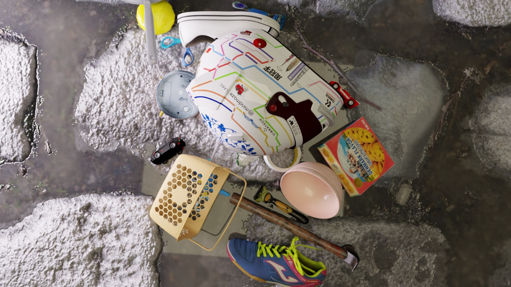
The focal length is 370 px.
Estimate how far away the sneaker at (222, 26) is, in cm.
88.0
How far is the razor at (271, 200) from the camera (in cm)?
89.5
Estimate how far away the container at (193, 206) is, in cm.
83.6
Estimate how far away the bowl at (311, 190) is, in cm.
85.9
